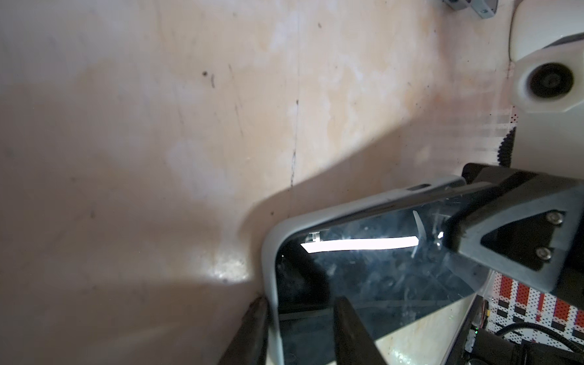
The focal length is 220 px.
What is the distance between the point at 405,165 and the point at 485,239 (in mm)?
65

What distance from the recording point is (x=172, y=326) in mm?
76

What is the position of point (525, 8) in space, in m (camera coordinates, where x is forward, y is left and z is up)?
(0.333, -0.368, 0.256)

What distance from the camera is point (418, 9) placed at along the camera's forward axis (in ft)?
0.490

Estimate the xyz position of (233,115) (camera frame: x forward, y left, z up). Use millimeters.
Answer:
(79, 20, 22)

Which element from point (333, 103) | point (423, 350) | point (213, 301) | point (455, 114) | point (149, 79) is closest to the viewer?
point (149, 79)

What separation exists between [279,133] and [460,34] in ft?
0.763

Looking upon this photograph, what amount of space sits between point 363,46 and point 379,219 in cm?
8.6

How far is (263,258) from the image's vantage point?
0.090 meters

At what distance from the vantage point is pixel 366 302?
4.19 inches

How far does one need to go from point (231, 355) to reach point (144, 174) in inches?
2.12

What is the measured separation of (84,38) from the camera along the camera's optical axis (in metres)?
0.055

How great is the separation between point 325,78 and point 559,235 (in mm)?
157

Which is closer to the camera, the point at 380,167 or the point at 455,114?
the point at 380,167

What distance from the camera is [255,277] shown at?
9.4 cm

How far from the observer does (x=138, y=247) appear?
0.221 ft

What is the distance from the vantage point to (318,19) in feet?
0.316

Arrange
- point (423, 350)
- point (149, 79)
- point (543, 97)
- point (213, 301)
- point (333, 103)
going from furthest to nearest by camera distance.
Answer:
point (423, 350) → point (543, 97) → point (333, 103) → point (213, 301) → point (149, 79)

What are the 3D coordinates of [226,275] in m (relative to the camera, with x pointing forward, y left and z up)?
(0.086, 0.025, -0.033)

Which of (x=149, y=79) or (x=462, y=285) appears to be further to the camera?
(x=462, y=285)

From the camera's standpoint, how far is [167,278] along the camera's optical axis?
2.88 inches

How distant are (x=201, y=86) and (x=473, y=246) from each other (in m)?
0.152
